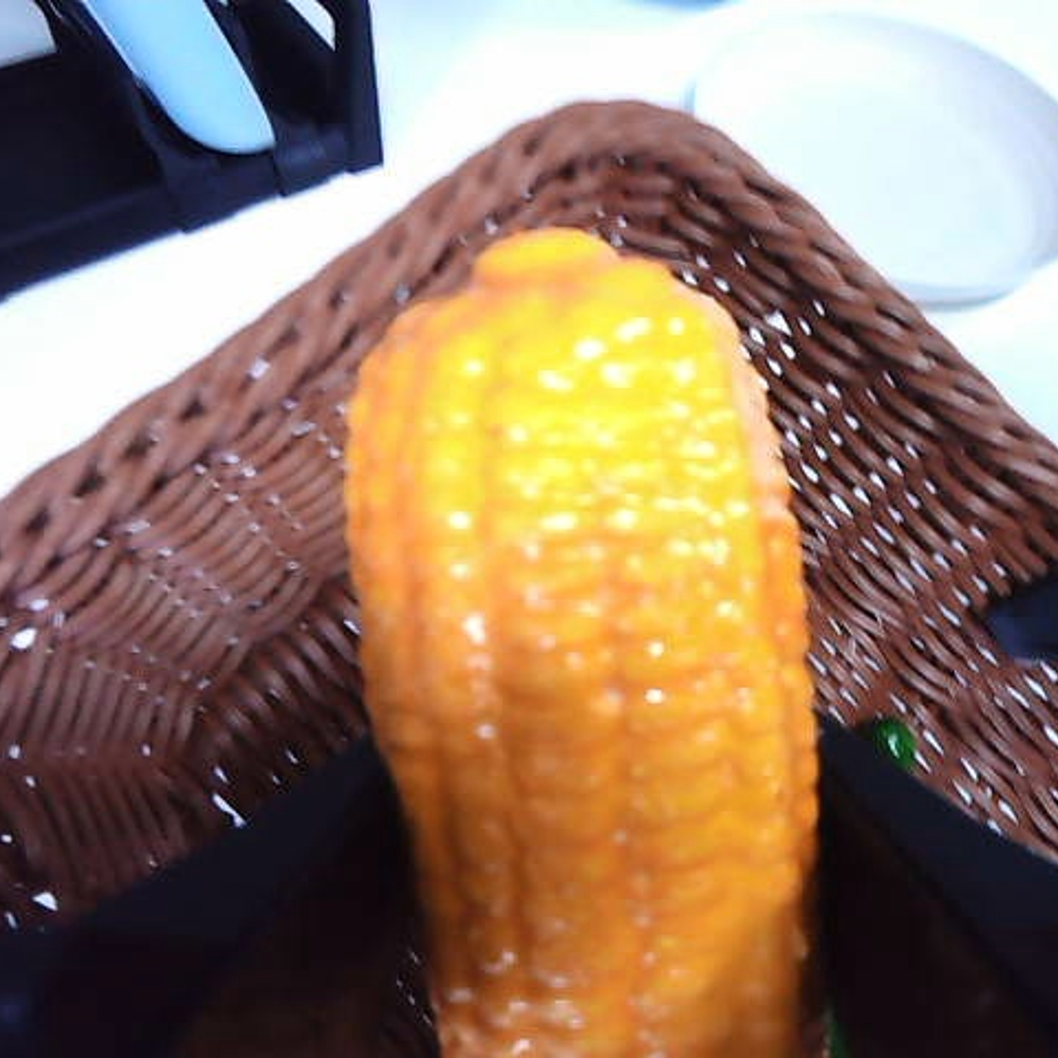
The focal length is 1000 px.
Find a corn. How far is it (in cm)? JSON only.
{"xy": [574, 534], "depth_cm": 9.3}
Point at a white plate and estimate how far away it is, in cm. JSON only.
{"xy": [951, 170], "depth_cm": 51.6}
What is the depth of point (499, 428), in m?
0.09
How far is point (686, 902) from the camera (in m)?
0.10
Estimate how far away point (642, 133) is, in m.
0.26
